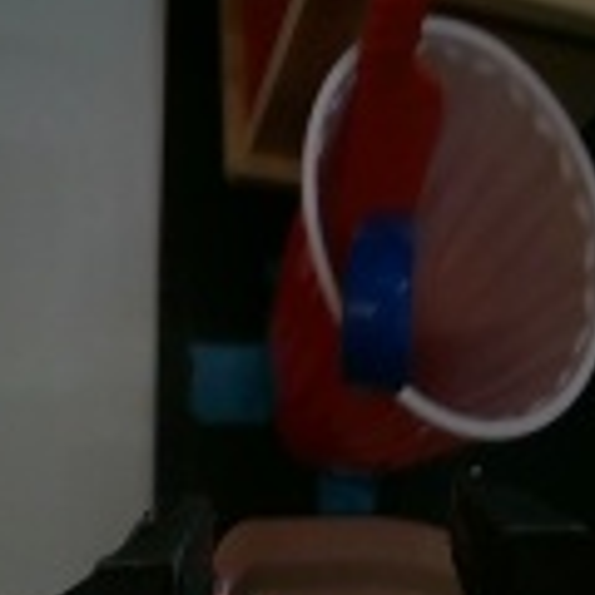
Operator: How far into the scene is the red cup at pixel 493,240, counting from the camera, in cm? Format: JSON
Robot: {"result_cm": 26.2}
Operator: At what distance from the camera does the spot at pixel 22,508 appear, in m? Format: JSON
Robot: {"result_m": 0.258}
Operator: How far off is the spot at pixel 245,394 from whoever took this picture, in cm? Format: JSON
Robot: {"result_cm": 29.4}
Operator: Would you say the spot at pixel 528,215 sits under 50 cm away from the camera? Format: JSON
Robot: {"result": true}
